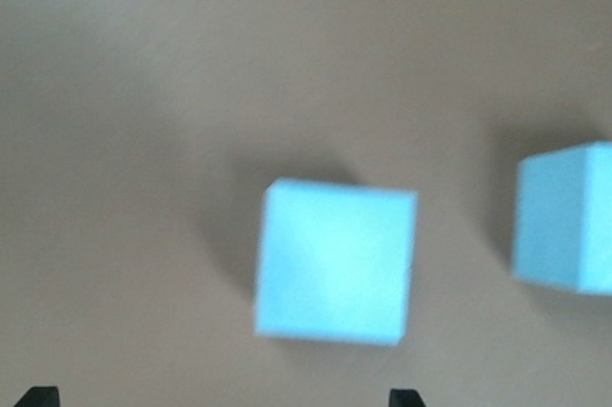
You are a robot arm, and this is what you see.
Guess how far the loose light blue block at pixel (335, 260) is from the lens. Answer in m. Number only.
0.226
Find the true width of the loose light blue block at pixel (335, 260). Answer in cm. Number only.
6.3
